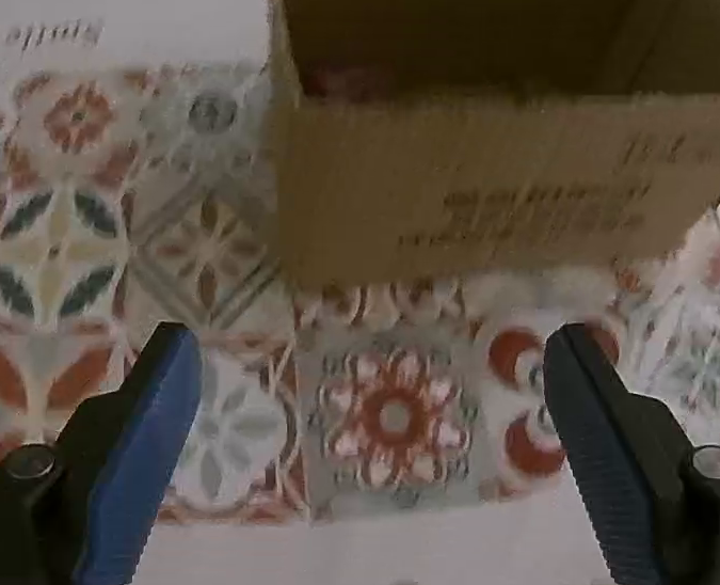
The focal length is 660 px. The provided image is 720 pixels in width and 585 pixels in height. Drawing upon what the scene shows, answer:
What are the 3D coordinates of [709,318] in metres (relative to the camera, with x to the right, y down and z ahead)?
(0.208, 0.023, 0.355)

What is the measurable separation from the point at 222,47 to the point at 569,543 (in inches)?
14.54

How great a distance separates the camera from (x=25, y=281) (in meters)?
0.331

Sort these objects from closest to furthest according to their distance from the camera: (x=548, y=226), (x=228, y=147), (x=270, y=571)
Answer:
(x=270, y=571), (x=548, y=226), (x=228, y=147)

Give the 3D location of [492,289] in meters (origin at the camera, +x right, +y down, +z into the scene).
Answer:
(0.072, 0.000, 0.354)

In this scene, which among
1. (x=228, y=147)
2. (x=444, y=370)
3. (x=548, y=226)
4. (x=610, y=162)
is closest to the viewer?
(x=610, y=162)

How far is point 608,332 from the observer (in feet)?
1.137

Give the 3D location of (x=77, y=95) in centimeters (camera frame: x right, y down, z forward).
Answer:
(-18.7, -12.2, 38.8)

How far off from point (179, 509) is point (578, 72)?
1.181 feet

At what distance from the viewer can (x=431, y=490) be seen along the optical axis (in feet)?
1.001

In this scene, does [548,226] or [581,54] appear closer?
[548,226]

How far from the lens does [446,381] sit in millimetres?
329

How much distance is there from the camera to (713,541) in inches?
2.62

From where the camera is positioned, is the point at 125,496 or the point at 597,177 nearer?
the point at 125,496

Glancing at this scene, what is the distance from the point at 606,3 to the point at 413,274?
0.205m

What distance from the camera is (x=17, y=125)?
1.225ft

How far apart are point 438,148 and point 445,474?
16.0 centimetres

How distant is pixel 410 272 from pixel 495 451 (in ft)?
0.328

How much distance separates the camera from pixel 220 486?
298 mm

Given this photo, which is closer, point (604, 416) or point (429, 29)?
point (604, 416)

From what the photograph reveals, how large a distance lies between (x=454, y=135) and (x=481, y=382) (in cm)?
14.9

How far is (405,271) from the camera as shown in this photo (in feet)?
1.089

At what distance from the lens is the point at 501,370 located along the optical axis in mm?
333
